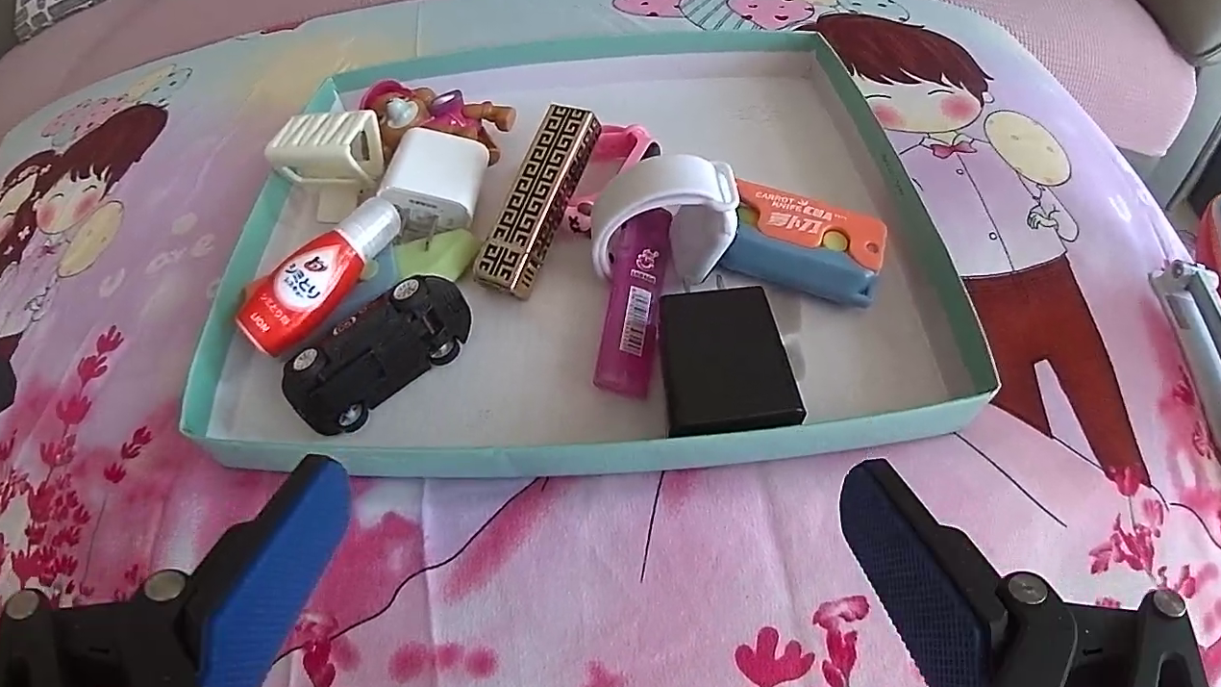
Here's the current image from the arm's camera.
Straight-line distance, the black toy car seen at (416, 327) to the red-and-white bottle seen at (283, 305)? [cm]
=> 5.2
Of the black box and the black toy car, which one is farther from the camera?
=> black toy car
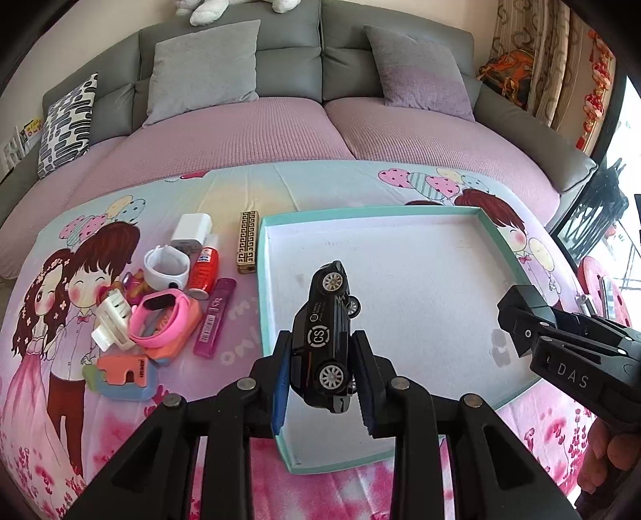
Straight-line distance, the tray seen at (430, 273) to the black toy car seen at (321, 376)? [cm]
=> 20.3
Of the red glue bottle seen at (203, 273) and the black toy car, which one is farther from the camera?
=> red glue bottle
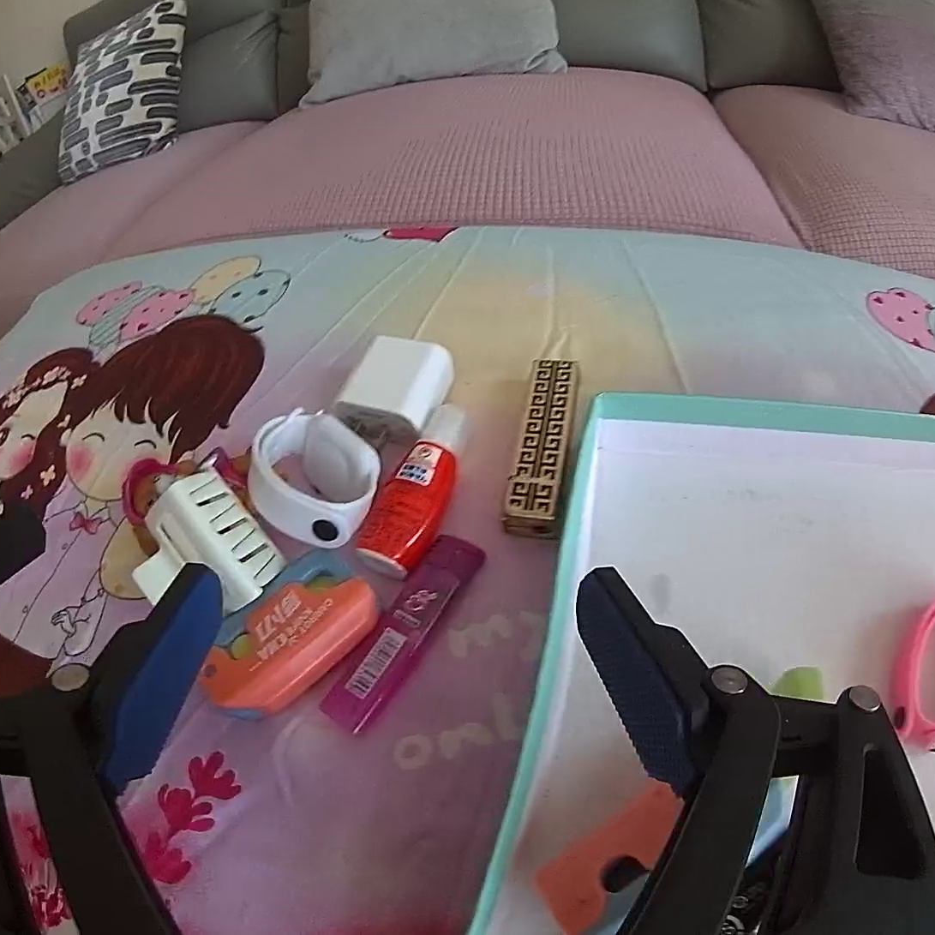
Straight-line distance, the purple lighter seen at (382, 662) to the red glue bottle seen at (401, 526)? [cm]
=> 5.0
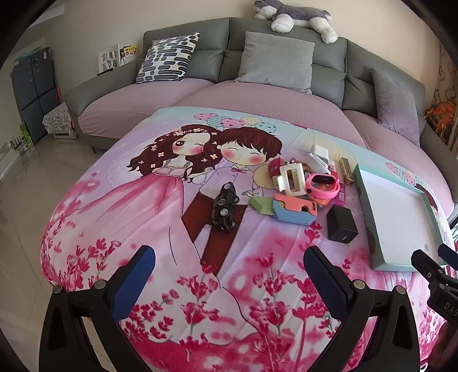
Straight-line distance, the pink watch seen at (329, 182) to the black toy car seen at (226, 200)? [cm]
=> 18.4
